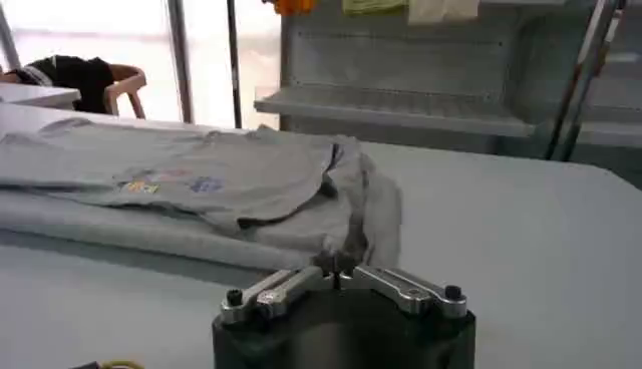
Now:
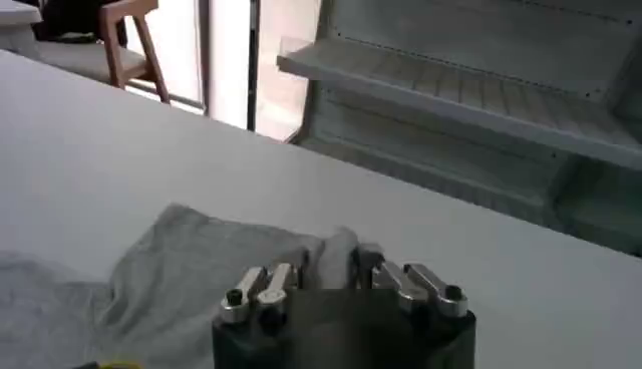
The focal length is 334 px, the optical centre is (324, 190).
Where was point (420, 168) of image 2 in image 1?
hidden
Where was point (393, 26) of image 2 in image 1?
[339, 71]
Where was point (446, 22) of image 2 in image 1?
[378, 62]
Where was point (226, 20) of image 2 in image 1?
[204, 89]
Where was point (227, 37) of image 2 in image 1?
[206, 102]
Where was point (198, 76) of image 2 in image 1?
hidden
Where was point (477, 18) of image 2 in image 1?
[399, 56]
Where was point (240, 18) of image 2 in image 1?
[216, 86]
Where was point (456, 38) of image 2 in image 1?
[388, 73]
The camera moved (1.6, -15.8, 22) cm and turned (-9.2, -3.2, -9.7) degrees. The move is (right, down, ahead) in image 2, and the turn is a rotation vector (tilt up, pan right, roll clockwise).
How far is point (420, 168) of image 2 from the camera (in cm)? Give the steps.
Same point in image 1: hidden, so can't triangulate
Depth ≈ 116.8 cm
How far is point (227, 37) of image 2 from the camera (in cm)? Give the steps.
Same point in image 1: (206, 102)
Lens distortion: small
Without the rotation = (206, 102) rotated by (9.2, 3.2, 9.7) degrees = (242, 25)
Disparity in x = 242 − 227 = 15 px
Pixels from centre = 242 − 324 = -82 px
Depth = (focal length × move right − pixels from centre × move ahead) ÷ disparity = (334 × 1.6 − (-82) × 22) ÷ 15 = (534.4 − (-1804)) ÷ 15 = 2338.4 ÷ 15 = 155.9 cm
